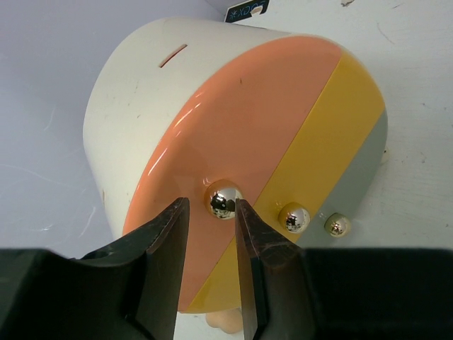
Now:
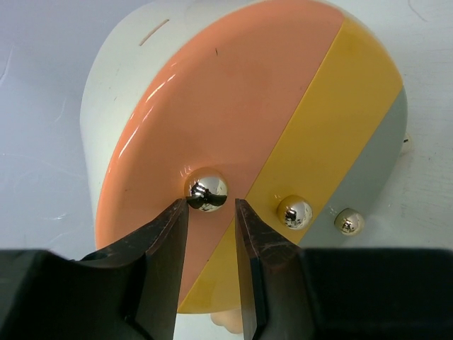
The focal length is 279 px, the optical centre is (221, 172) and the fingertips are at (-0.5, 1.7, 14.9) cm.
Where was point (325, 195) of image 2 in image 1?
[318, 202]
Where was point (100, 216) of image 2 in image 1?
[129, 224]
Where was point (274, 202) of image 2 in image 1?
[276, 208]
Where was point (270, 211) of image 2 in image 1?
[273, 217]
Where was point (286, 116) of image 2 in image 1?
[291, 135]
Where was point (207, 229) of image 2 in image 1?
[218, 233]
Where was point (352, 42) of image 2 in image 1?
[348, 72]
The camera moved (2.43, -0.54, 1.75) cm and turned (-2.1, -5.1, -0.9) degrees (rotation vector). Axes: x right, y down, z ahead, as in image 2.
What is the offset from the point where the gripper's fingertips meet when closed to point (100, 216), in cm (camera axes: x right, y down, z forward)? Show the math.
Same point in image 1: (129, 224)
Lens distortion: small
With the camera's turn undone = (129, 224) rotated by (2.1, 5.1, 0.9) degrees = (156, 211)
Disparity in x = 156 - 100 = 56 px
Pixels from centre = 156 - 221 = -65 px
Depth = (focal length * move right - pixels from centre * move ahead) / disparity = (279 * 2.43 - (-65) * 1.75) / 56 = (677.97 - (-113.75)) / 56 = 791.72 / 56 = 14.1 cm
Right of the camera = (x - centre x) * depth / focal length = (100 - 221) * 14.1 / 279 = -6.1 cm
Down from the camera = (y - centre y) * depth / focal length = (216 - 172) * 14.1 / 279 = 2.2 cm
From the fingertips = (right, down, depth) - fingertips = (-6.1, 2.2, 14.1) - (-0.5, 1.7, 14.9) = (-5.6, 0.5, -0.8) cm
Between the fingers? no
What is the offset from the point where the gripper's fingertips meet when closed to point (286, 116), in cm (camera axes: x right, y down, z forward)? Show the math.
Same point in image 1: (291, 135)
Lens distortion: small
With the camera's turn undone = (291, 135) rotated by (2.1, 5.1, 0.9) degrees = (319, 125)
Disparity in x = 319 - 286 = 33 px
Pixels from centre = 319 - 221 = 98 px
Depth = (focal length * move right - pixels from centre * move ahead) / disparity = (279 * 2.43 - 98 * 1.75) / 33 = (677.97 - 171.5) / 33 = 506.47 / 33 = 15.3 cm
Right of the camera = (x - centre x) * depth / focal length = (286 - 221) * 15.3 / 279 = 3.6 cm
Down from the camera = (y - centre y) * depth / focal length = (116 - 172) * 15.3 / 279 = -3.1 cm
From the fingertips = (right, down, depth) - fingertips = (3.6, -3.1, 15.3) - (-0.5, 1.7, 14.9) = (4.1, -4.8, 0.4) cm
Between the fingers? no
